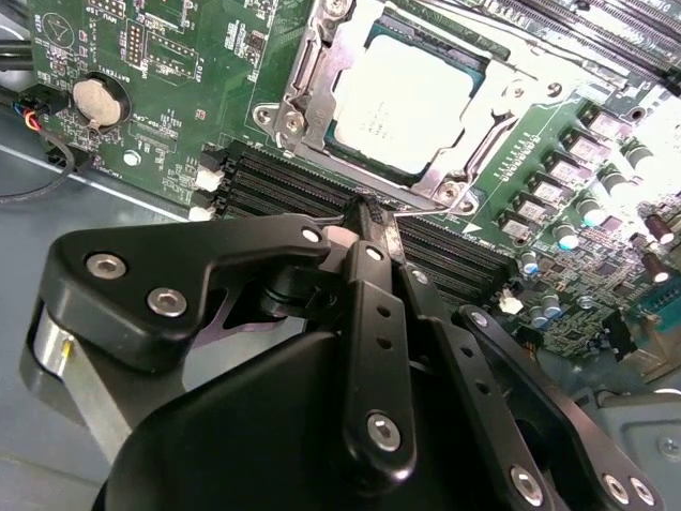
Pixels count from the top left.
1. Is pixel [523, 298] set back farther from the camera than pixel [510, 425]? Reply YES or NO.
YES.
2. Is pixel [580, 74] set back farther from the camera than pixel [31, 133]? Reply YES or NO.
NO.
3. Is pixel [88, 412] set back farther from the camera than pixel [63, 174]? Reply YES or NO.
NO.
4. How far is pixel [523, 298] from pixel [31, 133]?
About 9.8 inches.
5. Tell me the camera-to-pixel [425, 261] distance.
About 8.3 inches.
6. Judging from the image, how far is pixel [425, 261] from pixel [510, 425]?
About 5.3 inches.
